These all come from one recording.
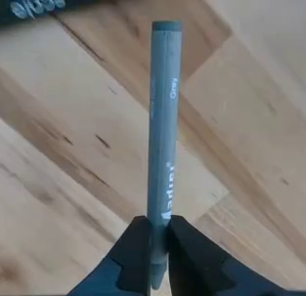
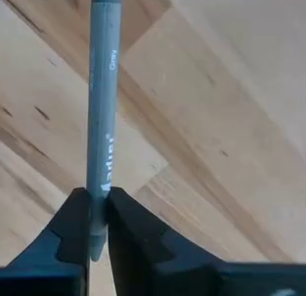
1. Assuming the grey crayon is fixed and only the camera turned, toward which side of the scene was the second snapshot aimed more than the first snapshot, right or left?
right
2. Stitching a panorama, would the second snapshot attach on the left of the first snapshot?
no
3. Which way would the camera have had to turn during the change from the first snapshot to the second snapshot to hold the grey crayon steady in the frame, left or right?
left
